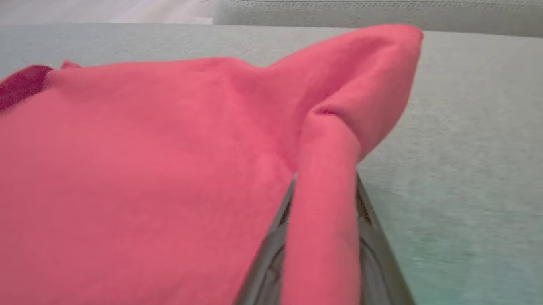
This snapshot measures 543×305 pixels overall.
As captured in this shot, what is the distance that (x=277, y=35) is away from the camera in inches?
11.83

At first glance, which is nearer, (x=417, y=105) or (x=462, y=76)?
(x=417, y=105)

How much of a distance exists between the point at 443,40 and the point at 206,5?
47.19 inches

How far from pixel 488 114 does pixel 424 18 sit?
0.287 meters

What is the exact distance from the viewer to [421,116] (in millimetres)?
183

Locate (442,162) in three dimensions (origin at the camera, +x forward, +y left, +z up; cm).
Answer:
(15.7, -8.7, -0.5)

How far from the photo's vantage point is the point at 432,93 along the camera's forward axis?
20.0cm

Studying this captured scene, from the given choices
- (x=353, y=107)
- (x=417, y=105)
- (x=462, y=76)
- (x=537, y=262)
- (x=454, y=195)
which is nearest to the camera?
(x=353, y=107)

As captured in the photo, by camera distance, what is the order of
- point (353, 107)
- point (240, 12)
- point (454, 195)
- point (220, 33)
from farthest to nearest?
point (240, 12) > point (220, 33) > point (454, 195) > point (353, 107)

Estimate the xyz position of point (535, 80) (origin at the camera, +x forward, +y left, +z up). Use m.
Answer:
(0.202, -0.182, 0.050)

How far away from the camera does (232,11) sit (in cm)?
47.9

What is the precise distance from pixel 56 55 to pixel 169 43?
93mm

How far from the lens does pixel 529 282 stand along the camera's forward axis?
0.113 meters

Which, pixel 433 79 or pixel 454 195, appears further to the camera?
pixel 433 79

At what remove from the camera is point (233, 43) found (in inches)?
11.31

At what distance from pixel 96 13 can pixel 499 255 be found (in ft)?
5.145

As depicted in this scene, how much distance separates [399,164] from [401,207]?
2.6cm

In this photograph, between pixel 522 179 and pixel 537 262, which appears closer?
pixel 537 262

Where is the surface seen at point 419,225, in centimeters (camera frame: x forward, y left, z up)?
(13.6, -6.4, -3.2)

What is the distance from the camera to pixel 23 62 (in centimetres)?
30.0

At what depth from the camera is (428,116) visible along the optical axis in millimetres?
182

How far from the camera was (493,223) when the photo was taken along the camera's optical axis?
131 mm

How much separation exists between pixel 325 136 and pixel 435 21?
41.3 centimetres
